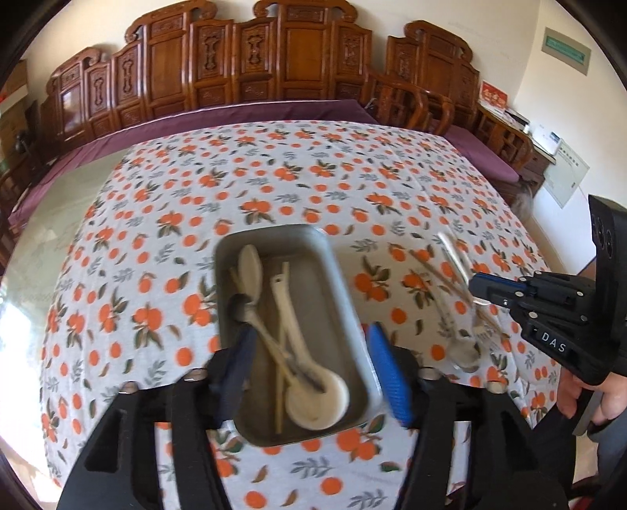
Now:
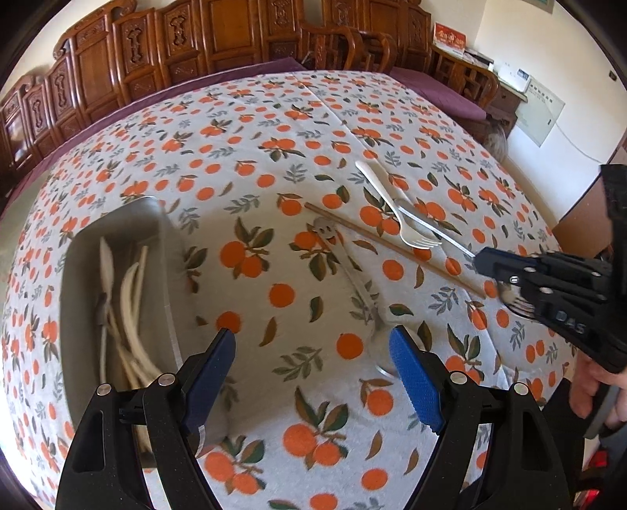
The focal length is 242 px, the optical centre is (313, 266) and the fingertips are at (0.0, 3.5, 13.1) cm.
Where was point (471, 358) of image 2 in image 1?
[501, 369]
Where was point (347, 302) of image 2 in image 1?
[436, 324]
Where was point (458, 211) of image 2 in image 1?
[498, 271]
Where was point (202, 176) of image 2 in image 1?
[325, 213]
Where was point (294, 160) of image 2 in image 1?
[394, 217]
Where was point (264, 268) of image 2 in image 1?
[386, 296]
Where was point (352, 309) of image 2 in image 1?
[439, 329]
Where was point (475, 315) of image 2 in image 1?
[505, 343]
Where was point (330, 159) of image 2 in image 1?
[418, 220]
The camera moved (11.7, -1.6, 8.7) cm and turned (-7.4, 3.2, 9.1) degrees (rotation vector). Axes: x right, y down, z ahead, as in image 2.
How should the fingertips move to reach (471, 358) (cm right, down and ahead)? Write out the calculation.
Same point in image 1: (501, 369)
Lens distortion: too large to triangulate
Depth by eye: about 17.3 cm
Right of the camera: about 14.3 cm
Down from the camera: about 8.3 cm
Offset = (right, down, depth) - fingertips = (14.3, 8.3, 17.3) - (0.0, 3.5, 13.1) = (14.3, 4.8, 4.2) cm
Between the fingers? no
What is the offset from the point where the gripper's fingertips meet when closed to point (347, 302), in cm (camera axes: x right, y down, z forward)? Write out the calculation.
Same point in image 1: (436, 324)
Lens distortion: too large to triangulate
Depth by eye: about 19.4 cm
Right of the camera = (x - centre x) * depth / focal length = (347 - 313) * 19.4 / 242 = 2.7 cm
Down from the camera = (y - centre y) * depth / focal length = (302 - 266) * 19.4 / 242 = 2.9 cm
Offset = (right, down, depth) - fingertips = (2.7, 2.9, 19.4) - (0.0, 3.5, 13.1) = (2.7, -0.6, 6.3) cm
Between the fingers? no
